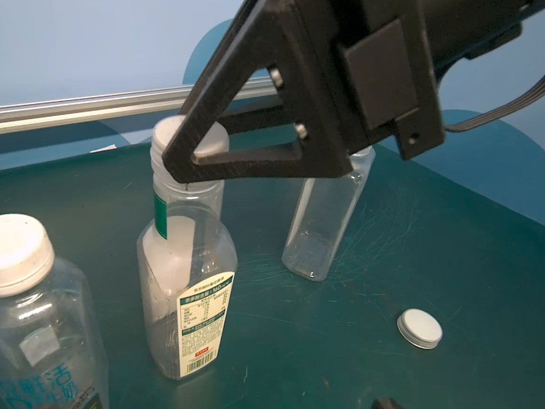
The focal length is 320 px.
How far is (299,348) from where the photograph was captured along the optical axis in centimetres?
30.2

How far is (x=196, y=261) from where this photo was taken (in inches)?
7.33

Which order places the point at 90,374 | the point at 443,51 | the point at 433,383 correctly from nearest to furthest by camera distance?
the point at 443,51 → the point at 90,374 → the point at 433,383

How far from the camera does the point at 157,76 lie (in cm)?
55.6

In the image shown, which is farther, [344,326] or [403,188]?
[403,188]

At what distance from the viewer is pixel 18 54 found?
1.325 ft

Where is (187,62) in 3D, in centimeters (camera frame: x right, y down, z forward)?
(-16.1, -24.3, 58.1)

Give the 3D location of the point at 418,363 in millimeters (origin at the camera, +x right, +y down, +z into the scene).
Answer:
(136, 144, 323)

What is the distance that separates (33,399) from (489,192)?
0.73m

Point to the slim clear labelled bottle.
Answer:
(185, 302)

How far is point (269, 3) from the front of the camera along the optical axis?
0.326 feet

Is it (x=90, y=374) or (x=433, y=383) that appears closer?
(x=90, y=374)

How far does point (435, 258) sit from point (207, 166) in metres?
0.40

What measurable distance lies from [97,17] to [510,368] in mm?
651

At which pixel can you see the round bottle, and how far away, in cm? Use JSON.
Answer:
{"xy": [35, 340], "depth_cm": 12.7}

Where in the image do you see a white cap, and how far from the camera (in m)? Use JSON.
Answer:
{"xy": [4, 253], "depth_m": 0.113}

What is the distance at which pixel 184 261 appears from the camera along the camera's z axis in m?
0.18

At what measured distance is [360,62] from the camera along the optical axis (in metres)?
0.10

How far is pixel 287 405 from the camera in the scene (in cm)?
25.8

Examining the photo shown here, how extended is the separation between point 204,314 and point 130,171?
1.084 feet
